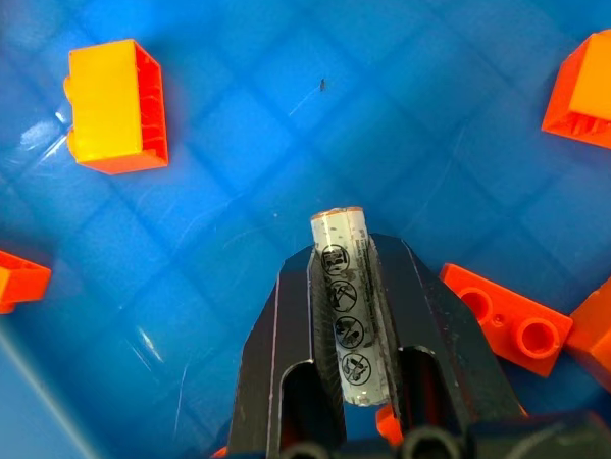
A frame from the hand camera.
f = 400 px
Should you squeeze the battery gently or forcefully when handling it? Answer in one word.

Gently

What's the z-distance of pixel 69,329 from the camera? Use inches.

5

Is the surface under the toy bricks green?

No, it's blue.

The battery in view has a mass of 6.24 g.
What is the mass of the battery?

6.24 g

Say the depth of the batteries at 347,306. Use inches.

4

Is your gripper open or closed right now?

My gripper is closed around an object.

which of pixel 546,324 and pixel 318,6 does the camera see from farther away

pixel 318,6

